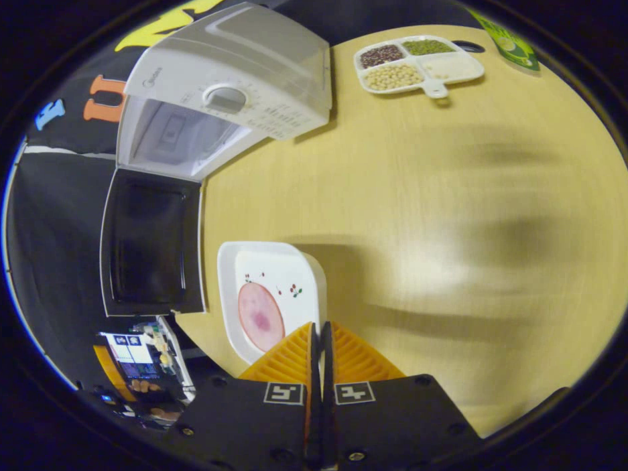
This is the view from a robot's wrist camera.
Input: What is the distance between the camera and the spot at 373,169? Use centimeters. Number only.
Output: 20
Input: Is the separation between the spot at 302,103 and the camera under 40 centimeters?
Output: yes
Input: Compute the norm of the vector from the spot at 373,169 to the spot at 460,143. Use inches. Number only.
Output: 4
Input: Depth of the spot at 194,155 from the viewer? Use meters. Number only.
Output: 0.41
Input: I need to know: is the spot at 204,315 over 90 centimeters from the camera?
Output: no
